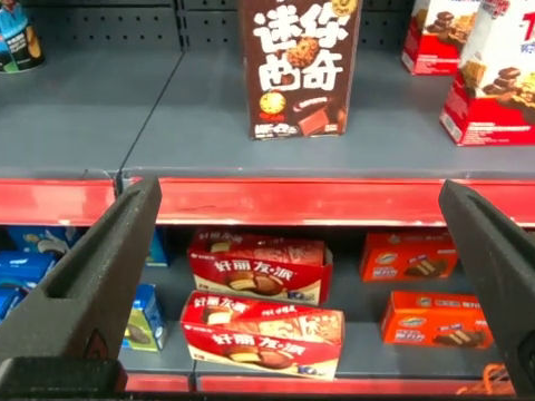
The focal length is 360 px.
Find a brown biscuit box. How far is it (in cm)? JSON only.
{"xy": [299, 32], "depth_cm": 28.3}
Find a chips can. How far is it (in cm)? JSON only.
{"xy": [5, 33], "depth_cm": 41.7}
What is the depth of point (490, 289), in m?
0.10
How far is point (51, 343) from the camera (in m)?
0.06
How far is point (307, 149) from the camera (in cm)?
32.7
